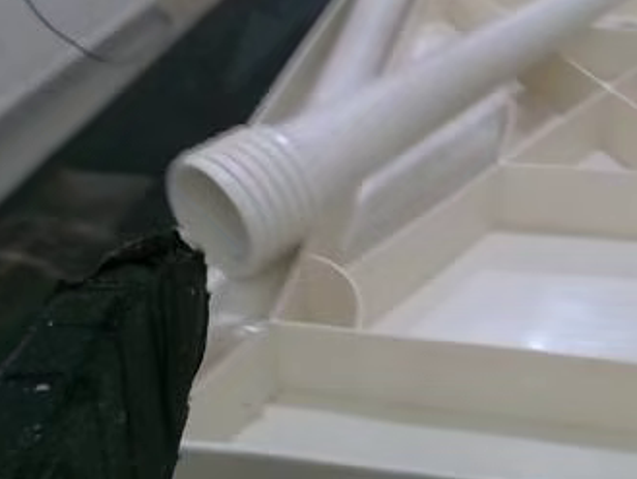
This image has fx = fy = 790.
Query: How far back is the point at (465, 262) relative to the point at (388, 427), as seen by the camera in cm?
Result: 5.6 cm
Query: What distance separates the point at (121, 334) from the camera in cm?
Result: 8.0 cm
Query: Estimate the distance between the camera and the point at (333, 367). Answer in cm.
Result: 23.5 cm
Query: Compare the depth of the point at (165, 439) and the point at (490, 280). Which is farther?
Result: the point at (490, 280)
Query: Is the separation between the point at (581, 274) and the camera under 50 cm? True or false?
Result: true
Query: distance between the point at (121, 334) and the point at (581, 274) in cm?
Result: 22.4 cm
